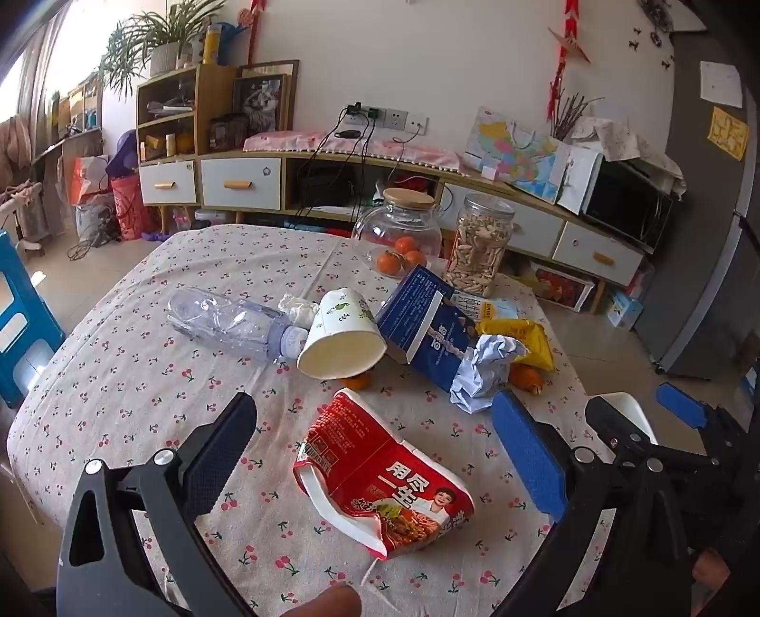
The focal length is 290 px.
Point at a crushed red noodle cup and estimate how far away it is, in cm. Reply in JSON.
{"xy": [378, 489], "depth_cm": 17.8}
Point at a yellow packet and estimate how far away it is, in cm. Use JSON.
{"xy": [528, 332], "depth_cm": 34.0}
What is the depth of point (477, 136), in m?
0.944
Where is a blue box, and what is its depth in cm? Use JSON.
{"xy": [428, 335], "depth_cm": 28.3}
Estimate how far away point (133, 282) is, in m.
0.374
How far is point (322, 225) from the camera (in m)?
1.046
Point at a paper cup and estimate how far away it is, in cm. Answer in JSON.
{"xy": [344, 343], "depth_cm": 25.1}
